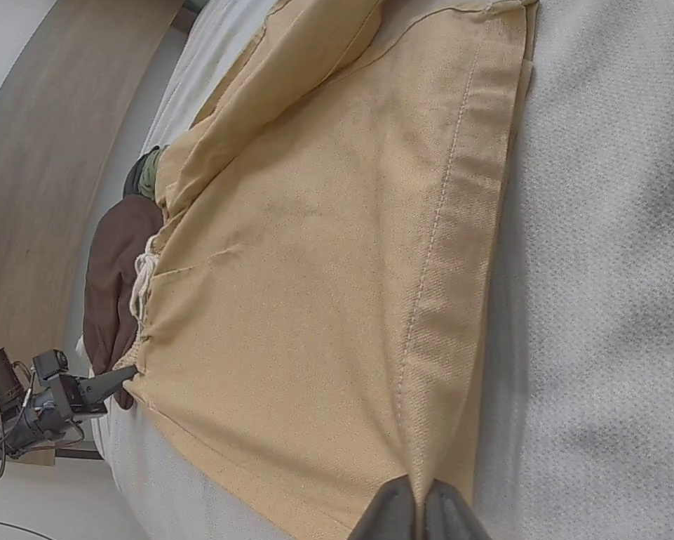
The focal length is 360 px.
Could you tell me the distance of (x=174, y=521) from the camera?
316 mm

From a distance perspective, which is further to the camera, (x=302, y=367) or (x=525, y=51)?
(x=302, y=367)

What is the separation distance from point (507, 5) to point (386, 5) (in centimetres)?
10.6

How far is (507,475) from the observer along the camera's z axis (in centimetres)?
9.7

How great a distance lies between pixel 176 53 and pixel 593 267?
1444mm

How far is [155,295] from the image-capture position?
0.367 meters

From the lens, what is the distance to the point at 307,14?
0.209 m

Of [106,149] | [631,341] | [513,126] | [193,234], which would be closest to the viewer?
[631,341]

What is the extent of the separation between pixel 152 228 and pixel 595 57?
1.875 ft

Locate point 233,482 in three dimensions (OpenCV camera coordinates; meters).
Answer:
(-0.069, 0.129, 0.206)

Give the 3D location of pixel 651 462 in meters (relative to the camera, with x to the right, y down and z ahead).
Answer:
(0.082, 0.052, 0.065)

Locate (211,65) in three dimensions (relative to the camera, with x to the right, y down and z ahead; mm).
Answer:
(-235, -360, 606)

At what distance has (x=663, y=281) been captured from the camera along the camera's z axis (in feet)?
0.244

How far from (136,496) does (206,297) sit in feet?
1.264

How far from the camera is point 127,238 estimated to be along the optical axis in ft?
1.834

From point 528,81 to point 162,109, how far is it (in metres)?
1.045

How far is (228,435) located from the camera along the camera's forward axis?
0.214m

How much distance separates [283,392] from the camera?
0.610 ft

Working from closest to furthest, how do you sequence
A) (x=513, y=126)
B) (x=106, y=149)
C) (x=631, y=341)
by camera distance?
(x=631, y=341) < (x=513, y=126) < (x=106, y=149)

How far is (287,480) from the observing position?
17.1 centimetres

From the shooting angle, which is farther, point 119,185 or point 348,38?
point 119,185

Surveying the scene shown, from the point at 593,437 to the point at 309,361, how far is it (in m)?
0.130

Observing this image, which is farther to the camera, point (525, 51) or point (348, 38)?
point (348, 38)
